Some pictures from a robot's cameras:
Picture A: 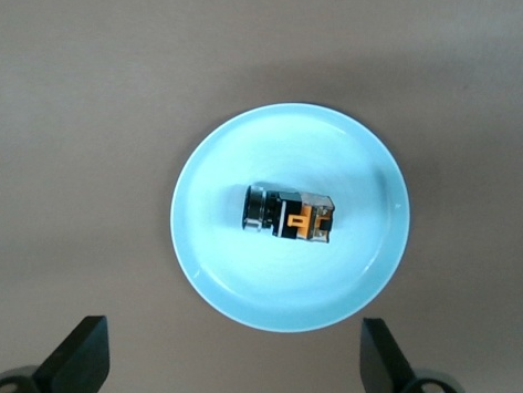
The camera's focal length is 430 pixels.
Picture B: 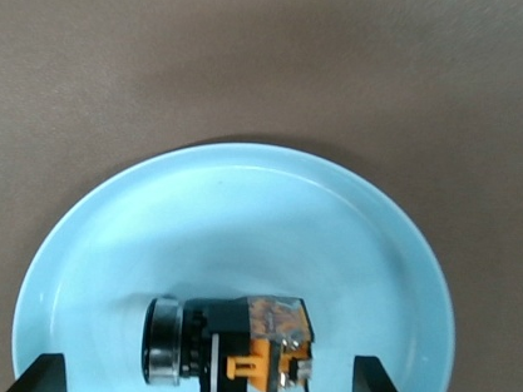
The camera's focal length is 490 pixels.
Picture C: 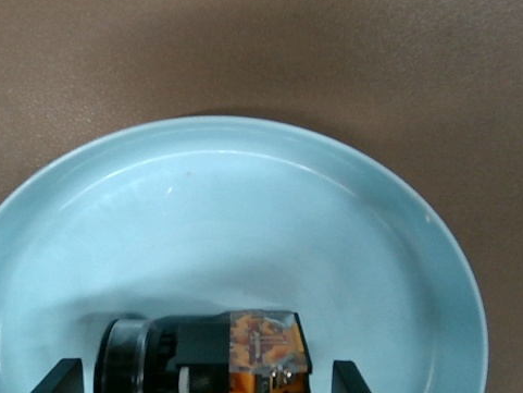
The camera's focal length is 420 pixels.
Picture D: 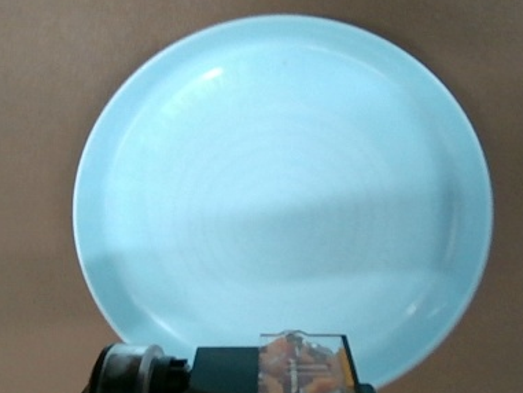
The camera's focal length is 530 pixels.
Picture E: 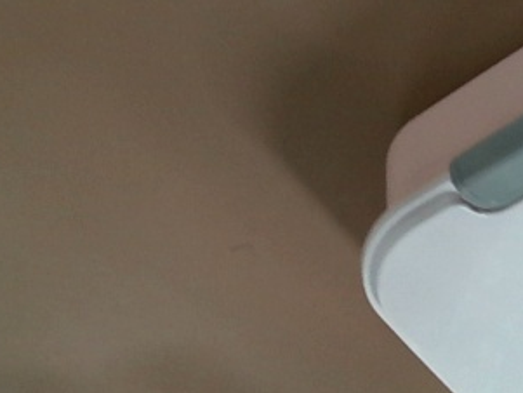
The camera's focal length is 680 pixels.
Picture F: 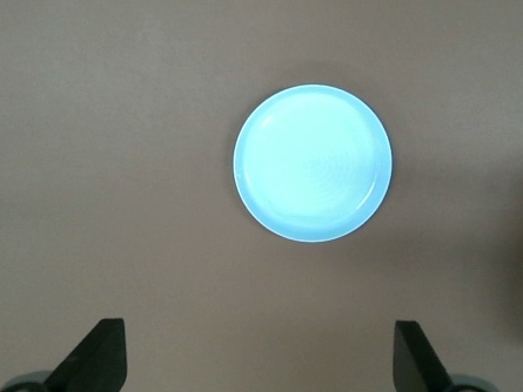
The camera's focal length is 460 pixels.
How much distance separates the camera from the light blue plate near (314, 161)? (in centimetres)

approximately 54.4 cm

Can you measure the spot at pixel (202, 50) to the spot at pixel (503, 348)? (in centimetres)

approximately 53.3 cm

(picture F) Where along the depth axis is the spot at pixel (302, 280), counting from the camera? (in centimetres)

approximately 57.4 cm

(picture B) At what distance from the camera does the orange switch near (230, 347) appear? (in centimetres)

approximately 18.4 cm

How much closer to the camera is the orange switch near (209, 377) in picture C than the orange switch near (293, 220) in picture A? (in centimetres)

19.3 cm

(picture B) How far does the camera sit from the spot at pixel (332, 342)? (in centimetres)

approximately 22.3 cm

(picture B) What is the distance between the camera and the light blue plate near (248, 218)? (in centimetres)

approximately 20.3 cm

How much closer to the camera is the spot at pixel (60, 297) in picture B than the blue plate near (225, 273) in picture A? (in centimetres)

15.8 cm

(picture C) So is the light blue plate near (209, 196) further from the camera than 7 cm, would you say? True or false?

true

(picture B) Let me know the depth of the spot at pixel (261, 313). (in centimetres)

approximately 19.8 cm

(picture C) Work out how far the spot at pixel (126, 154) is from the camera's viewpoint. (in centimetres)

approximately 12.7 cm

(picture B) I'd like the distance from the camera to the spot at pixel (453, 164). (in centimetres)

approximately 21.2 cm

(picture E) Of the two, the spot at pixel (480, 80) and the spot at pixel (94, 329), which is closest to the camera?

the spot at pixel (480, 80)

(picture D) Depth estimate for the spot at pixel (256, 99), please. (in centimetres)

approximately 23.1 cm

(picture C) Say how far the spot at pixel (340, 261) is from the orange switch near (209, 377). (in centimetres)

approximately 5.9 cm

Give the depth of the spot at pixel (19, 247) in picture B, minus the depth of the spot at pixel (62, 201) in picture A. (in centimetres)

-14.2 cm

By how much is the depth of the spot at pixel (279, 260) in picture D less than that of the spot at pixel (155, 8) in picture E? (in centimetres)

20.7 cm

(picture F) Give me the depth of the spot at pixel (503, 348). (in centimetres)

approximately 57.6 cm

